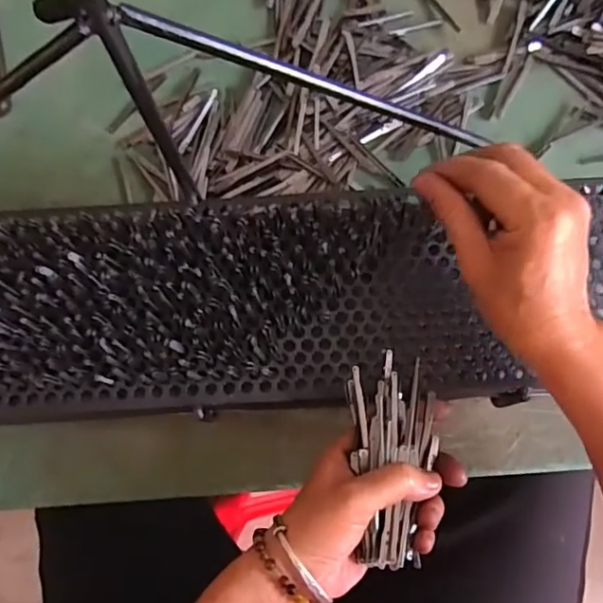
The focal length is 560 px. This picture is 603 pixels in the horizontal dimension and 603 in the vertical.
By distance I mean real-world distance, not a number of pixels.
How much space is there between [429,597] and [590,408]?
0.23 metres

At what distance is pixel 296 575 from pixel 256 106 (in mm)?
368

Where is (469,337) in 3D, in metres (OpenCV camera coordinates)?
(0.114, 0.027, 0.372)

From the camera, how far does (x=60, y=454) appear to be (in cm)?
42.3

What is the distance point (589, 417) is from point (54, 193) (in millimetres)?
441

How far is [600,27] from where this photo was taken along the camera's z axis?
471 mm

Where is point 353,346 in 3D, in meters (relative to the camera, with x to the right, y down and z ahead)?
(0.035, 0.034, 0.370)

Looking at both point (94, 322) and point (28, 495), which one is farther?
point (28, 495)

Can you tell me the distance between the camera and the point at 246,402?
14.25 inches

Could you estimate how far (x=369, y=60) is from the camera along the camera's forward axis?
49.2cm

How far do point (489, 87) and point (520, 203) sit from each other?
246 millimetres

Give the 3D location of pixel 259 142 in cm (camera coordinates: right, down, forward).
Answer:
(-3.3, -12.4, 48.3)

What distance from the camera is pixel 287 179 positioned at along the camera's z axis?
470 millimetres

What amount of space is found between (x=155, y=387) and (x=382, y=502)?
0.542 ft

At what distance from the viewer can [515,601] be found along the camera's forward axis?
0.41 m

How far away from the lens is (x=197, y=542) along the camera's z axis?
0.50 m

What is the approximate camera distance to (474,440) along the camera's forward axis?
411 mm

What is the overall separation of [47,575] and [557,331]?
1.511 feet

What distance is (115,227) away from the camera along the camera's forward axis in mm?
381
